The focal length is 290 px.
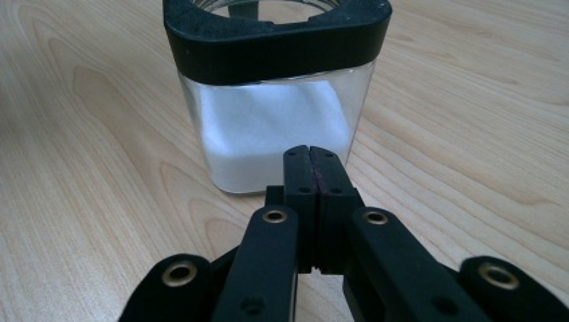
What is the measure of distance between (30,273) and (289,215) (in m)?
0.118

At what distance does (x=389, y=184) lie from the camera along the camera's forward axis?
148 mm

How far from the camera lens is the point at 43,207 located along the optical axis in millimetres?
138

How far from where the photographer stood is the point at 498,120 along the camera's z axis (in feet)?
0.597

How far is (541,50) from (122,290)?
0.332 metres

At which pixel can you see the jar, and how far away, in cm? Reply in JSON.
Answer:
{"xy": [275, 128], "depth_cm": 12.0}

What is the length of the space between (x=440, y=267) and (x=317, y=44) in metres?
0.065

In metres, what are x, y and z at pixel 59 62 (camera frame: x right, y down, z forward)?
(-0.171, -0.075, 0.220)

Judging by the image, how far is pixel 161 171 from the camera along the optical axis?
15.2 centimetres

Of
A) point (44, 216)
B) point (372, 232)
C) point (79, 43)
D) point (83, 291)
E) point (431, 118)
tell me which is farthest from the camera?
point (79, 43)

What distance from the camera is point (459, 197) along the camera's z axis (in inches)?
5.65

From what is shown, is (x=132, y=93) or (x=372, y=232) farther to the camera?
(x=132, y=93)

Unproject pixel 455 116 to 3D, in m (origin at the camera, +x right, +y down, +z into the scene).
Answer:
(0.109, -0.028, 0.184)

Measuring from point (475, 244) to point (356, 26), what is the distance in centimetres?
10.8

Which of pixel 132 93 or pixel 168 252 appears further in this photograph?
pixel 132 93

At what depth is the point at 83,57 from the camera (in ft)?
0.739

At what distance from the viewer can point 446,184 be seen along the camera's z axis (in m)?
0.149

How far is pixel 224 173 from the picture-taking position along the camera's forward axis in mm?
127
